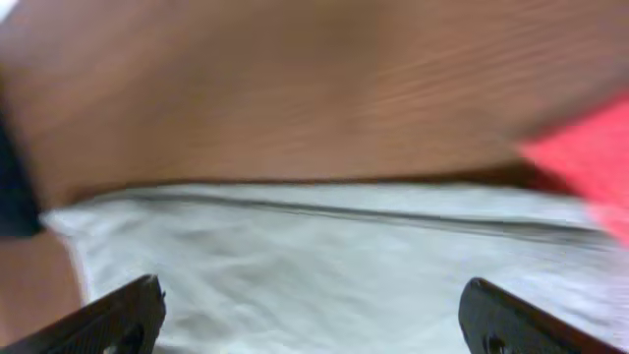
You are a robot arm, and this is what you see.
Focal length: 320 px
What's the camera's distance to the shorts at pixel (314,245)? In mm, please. Around 254 millimeters.
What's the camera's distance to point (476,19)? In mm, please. Around 168 millimeters.
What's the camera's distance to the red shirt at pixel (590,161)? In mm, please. Around 157 millimeters.
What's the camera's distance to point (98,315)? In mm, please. Around 67 millimeters.
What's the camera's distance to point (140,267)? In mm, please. Around 400 millimeters.
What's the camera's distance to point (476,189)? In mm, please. Around 186 millimeters.
